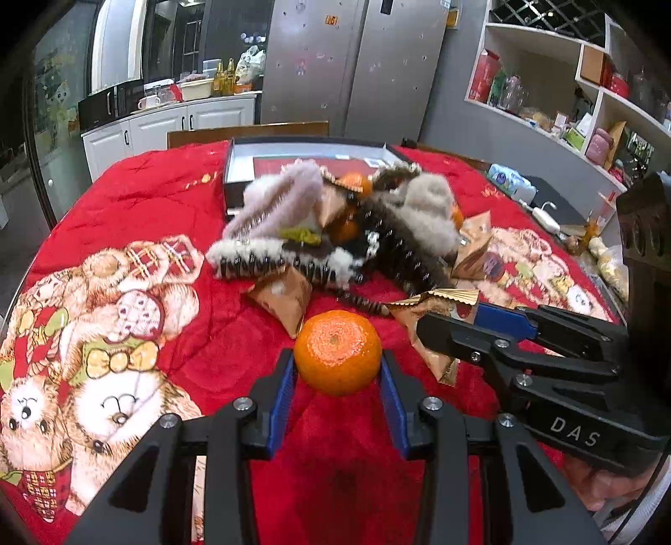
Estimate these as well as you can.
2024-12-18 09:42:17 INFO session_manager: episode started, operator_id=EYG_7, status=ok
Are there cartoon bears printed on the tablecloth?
Yes, cartoon bears are printed on the tablecloth.
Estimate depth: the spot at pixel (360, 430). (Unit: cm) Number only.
14
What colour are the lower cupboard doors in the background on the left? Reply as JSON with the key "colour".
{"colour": "white"}
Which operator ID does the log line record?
The log line records the operator ID EYG_7.
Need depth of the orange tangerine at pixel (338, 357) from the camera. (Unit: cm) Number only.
10
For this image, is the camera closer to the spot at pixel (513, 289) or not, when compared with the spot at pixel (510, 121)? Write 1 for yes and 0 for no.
1
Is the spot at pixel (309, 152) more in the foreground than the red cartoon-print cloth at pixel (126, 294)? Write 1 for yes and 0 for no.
0
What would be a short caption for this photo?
Gripper reaching across a festive table
